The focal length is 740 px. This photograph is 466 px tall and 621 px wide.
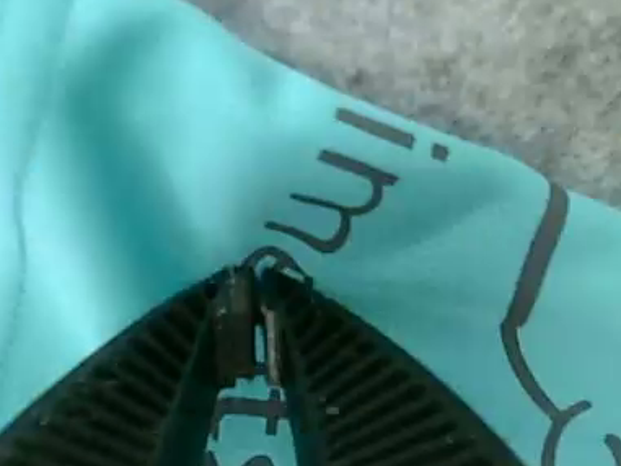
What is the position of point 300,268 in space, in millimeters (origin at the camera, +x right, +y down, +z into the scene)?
(-2, 5, 118)

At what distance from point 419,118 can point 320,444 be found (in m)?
0.05

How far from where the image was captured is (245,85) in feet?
0.33

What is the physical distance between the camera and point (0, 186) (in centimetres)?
10.8

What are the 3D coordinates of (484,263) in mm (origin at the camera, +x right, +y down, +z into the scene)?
(27, 5, 118)

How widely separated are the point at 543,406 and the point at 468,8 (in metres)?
0.07

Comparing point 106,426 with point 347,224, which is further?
point 347,224

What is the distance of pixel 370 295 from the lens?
120 mm

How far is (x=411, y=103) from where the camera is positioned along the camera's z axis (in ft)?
0.35

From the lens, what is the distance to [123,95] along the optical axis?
0.10 metres

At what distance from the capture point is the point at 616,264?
0.390 ft

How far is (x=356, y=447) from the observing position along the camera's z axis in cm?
9.0

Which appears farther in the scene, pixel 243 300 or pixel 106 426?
pixel 243 300

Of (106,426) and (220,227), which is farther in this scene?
(220,227)

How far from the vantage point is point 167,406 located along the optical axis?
0.10 m

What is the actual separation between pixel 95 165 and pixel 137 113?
0.41 inches

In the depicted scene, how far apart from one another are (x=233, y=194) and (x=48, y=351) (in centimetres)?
4.0

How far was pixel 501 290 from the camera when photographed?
0.394ft

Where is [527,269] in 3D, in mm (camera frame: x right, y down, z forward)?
(34, 6, 118)

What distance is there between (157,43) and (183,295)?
0.04m
